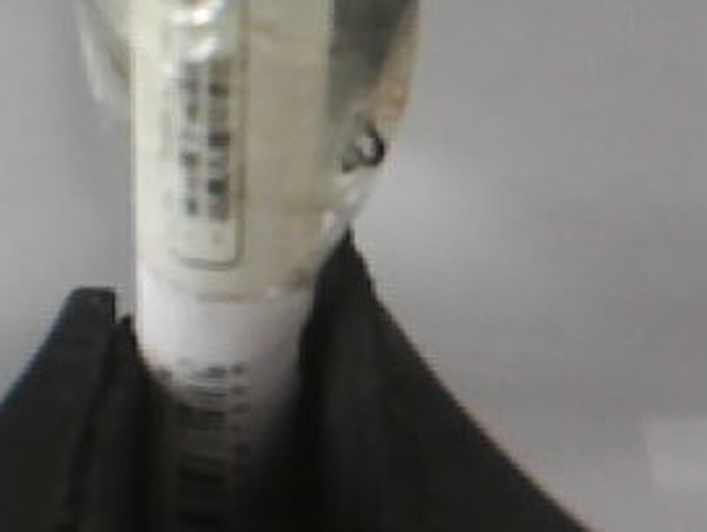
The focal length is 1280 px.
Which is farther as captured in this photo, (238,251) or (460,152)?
(460,152)

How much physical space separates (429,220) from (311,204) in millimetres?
42

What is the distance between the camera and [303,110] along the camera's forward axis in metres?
0.090

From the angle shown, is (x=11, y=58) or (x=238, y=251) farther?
(x=11, y=58)

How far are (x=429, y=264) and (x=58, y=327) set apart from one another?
4.6 cm

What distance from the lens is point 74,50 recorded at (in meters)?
0.123

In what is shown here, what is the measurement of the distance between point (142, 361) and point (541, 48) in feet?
0.169

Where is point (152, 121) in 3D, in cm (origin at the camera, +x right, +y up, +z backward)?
(-1.4, 1.0, -9.0)

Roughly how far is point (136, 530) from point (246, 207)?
0.031 m

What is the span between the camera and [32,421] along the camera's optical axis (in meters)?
0.090

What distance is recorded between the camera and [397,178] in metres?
0.133

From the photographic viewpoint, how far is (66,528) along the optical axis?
7.7 cm

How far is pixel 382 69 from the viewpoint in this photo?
0.312 feet

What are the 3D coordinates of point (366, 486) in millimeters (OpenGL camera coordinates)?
(1, -14, -88)

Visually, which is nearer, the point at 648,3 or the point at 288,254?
the point at 288,254

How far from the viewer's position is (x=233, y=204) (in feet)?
0.301

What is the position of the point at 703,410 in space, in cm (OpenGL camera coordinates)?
(3.9, -1.6, -15.1)

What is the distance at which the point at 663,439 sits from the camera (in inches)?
6.04

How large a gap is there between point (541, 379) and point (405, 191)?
29mm

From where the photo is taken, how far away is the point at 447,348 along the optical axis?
0.475 ft

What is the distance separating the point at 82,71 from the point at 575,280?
0.187 feet
